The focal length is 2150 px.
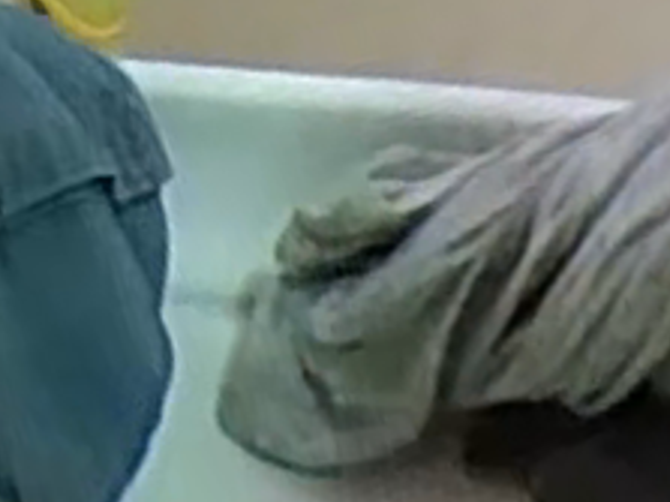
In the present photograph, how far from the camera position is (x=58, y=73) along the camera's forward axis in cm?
51.4

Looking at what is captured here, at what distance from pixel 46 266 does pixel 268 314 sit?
0.08 meters

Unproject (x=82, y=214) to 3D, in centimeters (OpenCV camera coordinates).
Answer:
(-5.8, -0.8, 48.9)

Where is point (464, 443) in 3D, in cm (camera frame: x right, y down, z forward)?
(3.2, 4.7, 53.2)

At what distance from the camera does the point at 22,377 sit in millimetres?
475

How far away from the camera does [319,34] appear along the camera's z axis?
5.348ft

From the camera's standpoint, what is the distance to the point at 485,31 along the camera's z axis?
1.68 m

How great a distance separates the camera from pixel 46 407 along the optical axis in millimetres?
477

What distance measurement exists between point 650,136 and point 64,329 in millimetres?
140

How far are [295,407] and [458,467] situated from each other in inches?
1.68

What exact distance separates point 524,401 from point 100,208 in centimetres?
11.1

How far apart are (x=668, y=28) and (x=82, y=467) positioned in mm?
1273

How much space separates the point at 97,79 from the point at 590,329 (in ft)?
0.45

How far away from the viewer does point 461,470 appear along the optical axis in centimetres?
53.1

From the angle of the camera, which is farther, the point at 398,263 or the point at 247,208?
the point at 247,208

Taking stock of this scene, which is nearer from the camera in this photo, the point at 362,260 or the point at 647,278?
the point at 647,278

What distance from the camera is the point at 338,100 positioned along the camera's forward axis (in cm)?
57.5

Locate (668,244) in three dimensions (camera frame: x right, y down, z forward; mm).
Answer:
(73, -1, 479)

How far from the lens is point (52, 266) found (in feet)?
1.58

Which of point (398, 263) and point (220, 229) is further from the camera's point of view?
point (220, 229)

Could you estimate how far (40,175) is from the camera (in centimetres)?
48.2
